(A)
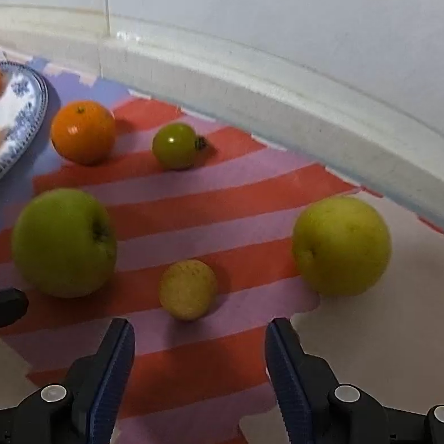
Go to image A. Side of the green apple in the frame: left.
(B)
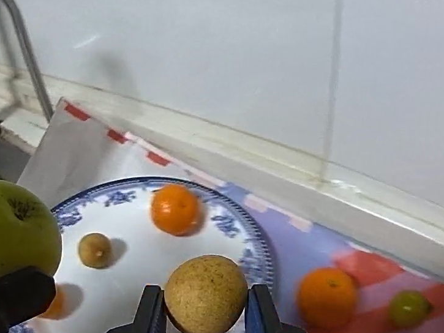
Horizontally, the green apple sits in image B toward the left.
